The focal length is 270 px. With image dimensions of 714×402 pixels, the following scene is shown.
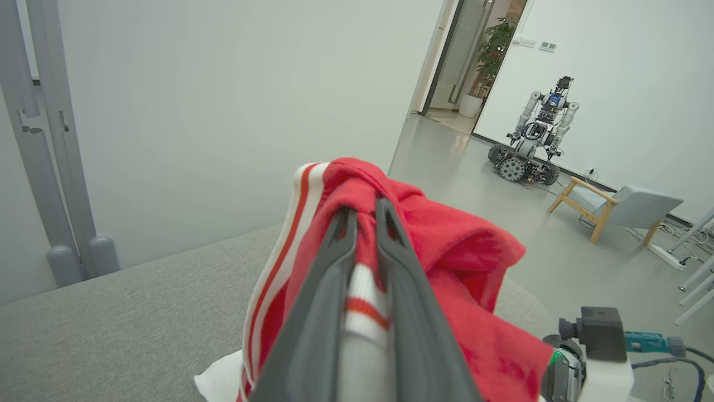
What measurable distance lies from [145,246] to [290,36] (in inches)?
23.40

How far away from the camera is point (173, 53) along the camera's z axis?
485 millimetres

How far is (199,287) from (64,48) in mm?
417

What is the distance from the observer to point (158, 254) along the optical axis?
0.65 meters

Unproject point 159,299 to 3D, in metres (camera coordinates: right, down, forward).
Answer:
(-0.239, 0.132, 0.324)

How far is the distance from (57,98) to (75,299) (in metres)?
0.33

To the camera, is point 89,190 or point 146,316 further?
point 89,190

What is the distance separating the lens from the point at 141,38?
0.44 m

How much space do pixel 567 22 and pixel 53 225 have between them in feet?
13.73

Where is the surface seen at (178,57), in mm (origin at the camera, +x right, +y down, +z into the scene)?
(-329, -250, 494)

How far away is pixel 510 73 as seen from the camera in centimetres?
326.4

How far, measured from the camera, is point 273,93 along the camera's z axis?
0.67 m

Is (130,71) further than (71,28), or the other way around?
(130,71)

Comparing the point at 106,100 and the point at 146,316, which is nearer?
the point at 146,316

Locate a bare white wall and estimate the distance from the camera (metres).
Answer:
[625, 67], 2.610 metres

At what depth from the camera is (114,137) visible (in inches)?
19.03

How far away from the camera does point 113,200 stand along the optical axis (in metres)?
0.53

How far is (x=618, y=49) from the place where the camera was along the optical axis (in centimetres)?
260.8
